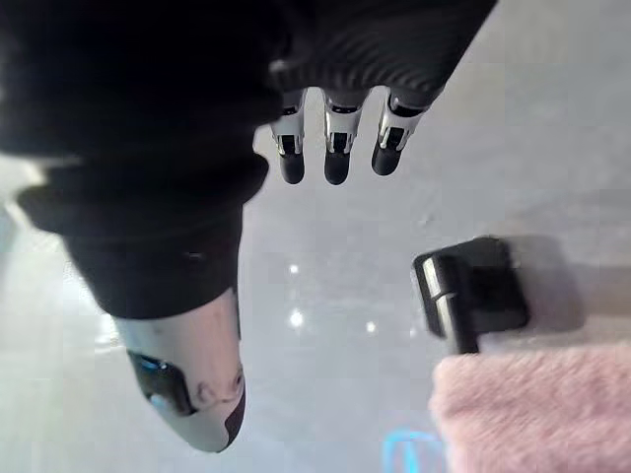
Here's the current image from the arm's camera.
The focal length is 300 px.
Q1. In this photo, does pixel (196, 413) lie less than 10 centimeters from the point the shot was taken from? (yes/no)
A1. yes

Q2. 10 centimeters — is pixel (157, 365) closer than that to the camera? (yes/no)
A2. yes

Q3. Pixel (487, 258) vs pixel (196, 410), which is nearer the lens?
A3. pixel (196, 410)

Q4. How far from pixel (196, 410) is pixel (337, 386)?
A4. about 19.4 centimeters

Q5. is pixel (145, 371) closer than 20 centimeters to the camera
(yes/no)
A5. yes

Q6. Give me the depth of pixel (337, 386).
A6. about 24.1 centimeters

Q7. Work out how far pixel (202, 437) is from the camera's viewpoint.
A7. about 7.5 centimeters

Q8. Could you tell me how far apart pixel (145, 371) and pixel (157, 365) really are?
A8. about 0.4 centimeters

